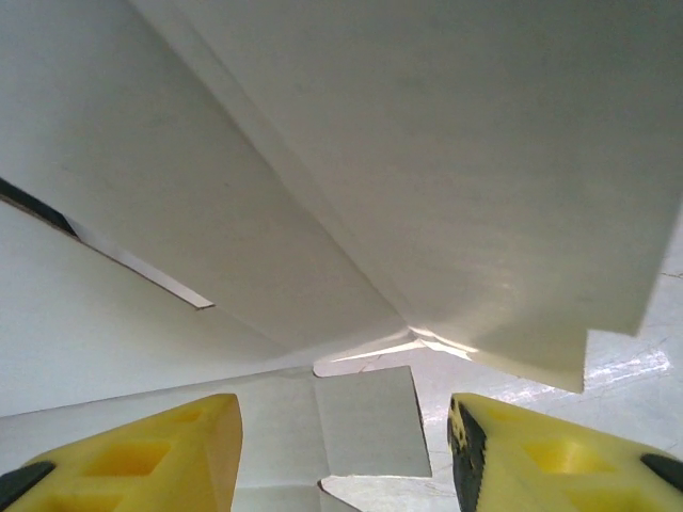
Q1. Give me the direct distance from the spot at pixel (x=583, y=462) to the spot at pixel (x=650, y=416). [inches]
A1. about 7.6 inches

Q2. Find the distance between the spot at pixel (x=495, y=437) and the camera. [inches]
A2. about 2.7 inches

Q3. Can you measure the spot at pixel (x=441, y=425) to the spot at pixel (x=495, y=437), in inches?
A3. about 8.6 inches

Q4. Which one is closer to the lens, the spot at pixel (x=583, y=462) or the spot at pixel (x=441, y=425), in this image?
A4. the spot at pixel (x=583, y=462)

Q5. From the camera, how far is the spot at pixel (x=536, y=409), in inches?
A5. about 9.4 inches

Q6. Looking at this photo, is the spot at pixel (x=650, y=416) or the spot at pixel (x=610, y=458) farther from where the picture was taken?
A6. the spot at pixel (x=650, y=416)

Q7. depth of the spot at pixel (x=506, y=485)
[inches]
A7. about 2.5 inches

